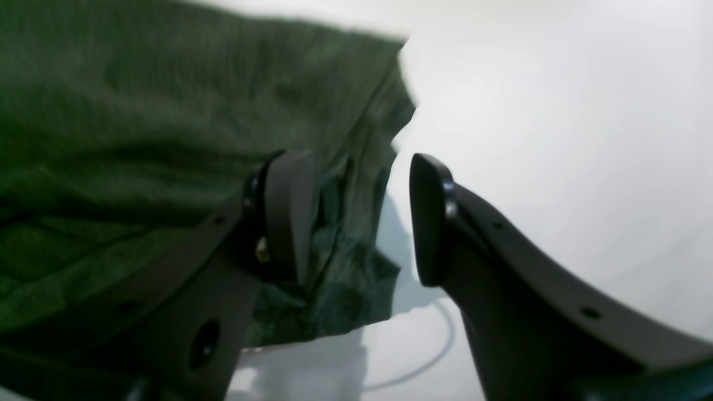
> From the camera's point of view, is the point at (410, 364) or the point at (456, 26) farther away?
The point at (410, 364).
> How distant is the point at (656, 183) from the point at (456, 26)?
18 centimeters.
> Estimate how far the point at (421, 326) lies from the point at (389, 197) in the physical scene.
10 centimeters.
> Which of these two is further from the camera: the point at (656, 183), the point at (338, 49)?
The point at (656, 183).
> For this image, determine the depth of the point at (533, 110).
18 centimeters.
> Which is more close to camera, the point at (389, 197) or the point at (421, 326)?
The point at (389, 197).
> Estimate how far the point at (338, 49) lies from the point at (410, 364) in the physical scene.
21 centimeters.
